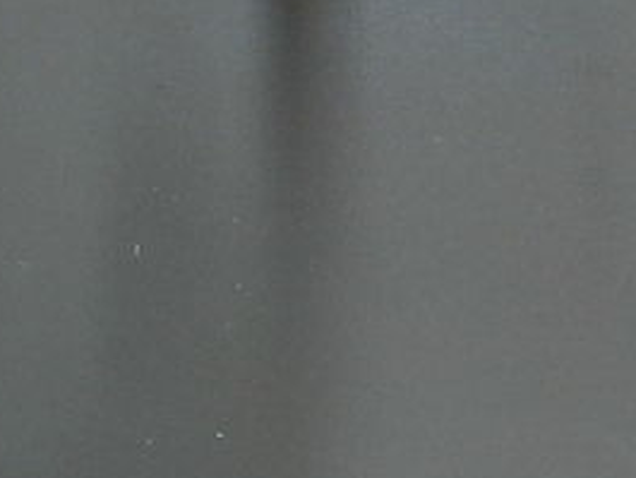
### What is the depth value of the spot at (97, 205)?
Around 309 millimetres

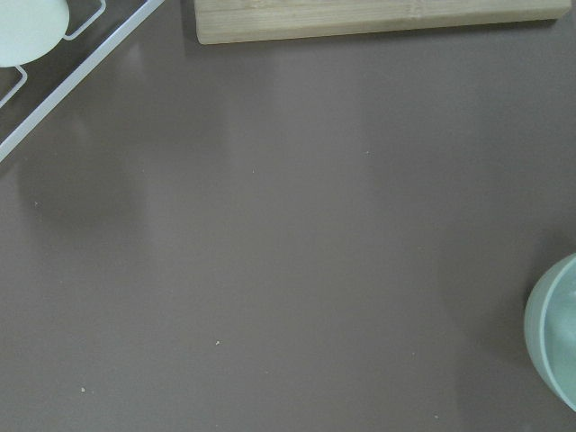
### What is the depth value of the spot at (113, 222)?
Around 337 millimetres

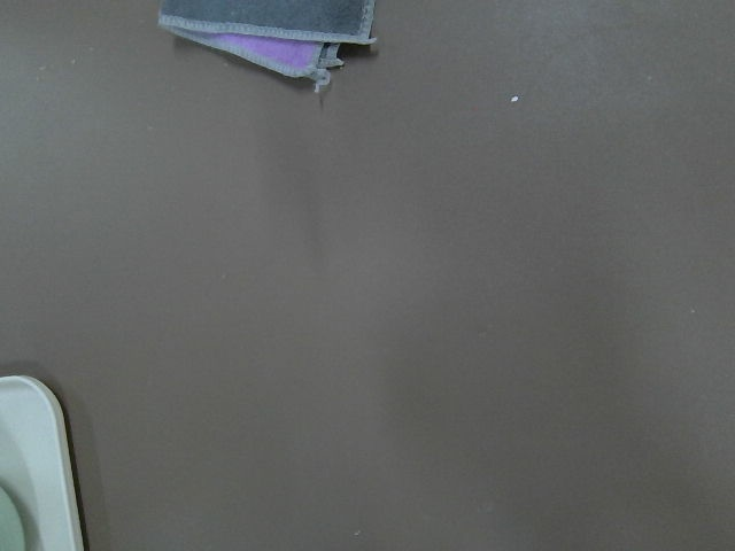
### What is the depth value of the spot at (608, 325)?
Around 263 millimetres

